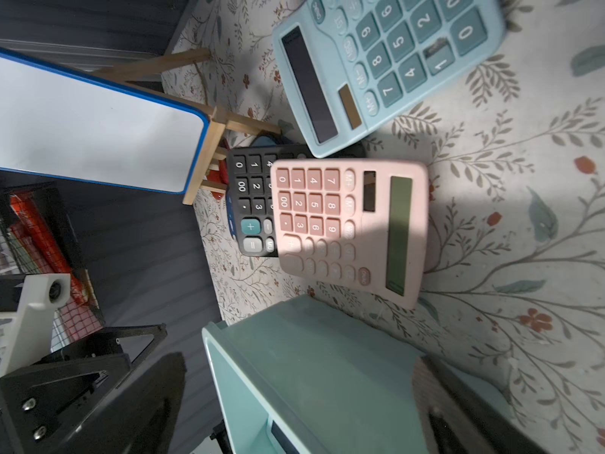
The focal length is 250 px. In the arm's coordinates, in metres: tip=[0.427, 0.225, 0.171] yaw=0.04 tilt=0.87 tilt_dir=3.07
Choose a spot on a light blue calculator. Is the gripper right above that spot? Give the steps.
Light blue calculator: pixel (372, 59)
Spot straight below the gripper: (466, 241)
Error right in the picture ≈ -0.078 m
Error up in the picture ≈ 0.117 m
Picture right, in the arm's axes = (cos(yaw), sin(yaw)) = (cos(0.04), sin(0.04)) = (0.999, 0.040)
Picture up, in the arm's axes = (-sin(yaw), cos(yaw)) = (-0.040, 0.999)
Move = error right * picture right + error up * picture up = -0.078 * (0.999, 0.040) + 0.117 * (-0.040, 0.999) = (-0.083, 0.114) m
New position = tip + move = (0.427, 0.225) + (-0.083, 0.114) = (0.344, 0.339) m
Length of the move = sqrt((-0.083)^2 + 0.114^2) = 0.141 m
Lined up (within 0.02 m)? 0.141 >= 0.02, so no
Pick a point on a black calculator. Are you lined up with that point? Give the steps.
Black calculator: pixel (251, 196)
Spot straight below the gripper: (466, 241)
Error right in the picture ≈ -0.191 m
Error up in the picture ≈ 0.004 m
Picture right, in the arm's axes = (cos(yaw), sin(yaw)) = (cos(0.04), sin(0.04)) = (0.999, 0.040)
Picture up, in the arm's axes = (-sin(yaw), cos(yaw)) = (-0.040, 0.999)
Move = error right * picture right + error up * picture up = -0.191 * (0.999, 0.040) + 0.004 * (-0.040, 0.999) = (-0.191, -0.004) m
New position = tip + move = (0.427, 0.225) + (-0.191, -0.004) = (0.236, 0.221) m
Length of the move = sqrt((-0.191)^2 + (-0.004)^2) = 0.191 m
Lined up (within 0.02 m)? 0.191 >= 0.02, so no
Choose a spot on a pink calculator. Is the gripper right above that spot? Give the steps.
Pink calculator: pixel (342, 220)
Spot straight below the gripper: (466, 241)
Error right in the picture ≈ -0.094 m
Error up in the picture ≈ -0.004 m
Picture right, in the arm's axes = (cos(yaw), sin(yaw)) = (cos(0.04), sin(0.04)) = (0.999, 0.040)
Picture up, in the arm's axes = (-sin(yaw), cos(yaw)) = (-0.040, 0.999)
Move = error right * picture right + error up * picture up = -0.094 * (0.999, 0.040) + (-0.004) * (-0.040, 0.999) = (-0.094, -0.008) m
New position = tip + move = (0.427, 0.225) + (-0.094, -0.008) = (0.333, 0.217) m
Length of the move = sqrt((-0.094)^2 + (-0.008)^2) = 0.094 m
Lined up (within 0.02 m)? 0.094 >= 0.02, so no
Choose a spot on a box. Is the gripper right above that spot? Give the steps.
Box: pixel (323, 353)
Spot straight below the gripper: (466, 241)
Error right in the picture ≈ -0.076 m
Error up in the picture ≈ -0.119 m
Picture right, in the arm's axes = (cos(yaw), sin(yaw)) = (cos(0.04), sin(0.04)) = (0.999, 0.040)
Picture up, in the arm's axes = (-sin(yaw), cos(yaw)) = (-0.040, 0.999)
Move = error right * picture right + error up * picture up = -0.076 * (0.999, 0.040) + (-0.119) * (-0.040, 0.999) = (-0.071, -0.122) m
New position = tip + move = (0.427, 0.225) + (-0.071, -0.122) = (0.356, 0.103) m
Length of the move = sqrt((-0.071)^2 + (-0.122)^2) = 0.141 m
Lined up (within 0.02 m)? 0.141 >= 0.02, so no
